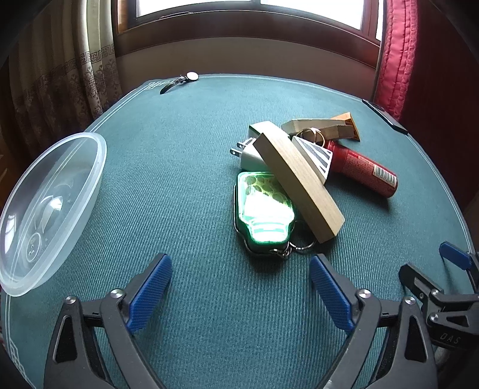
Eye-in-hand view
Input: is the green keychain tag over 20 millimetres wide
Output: yes
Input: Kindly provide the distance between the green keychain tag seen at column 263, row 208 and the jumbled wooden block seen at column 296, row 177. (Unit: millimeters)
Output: 31 millimetres
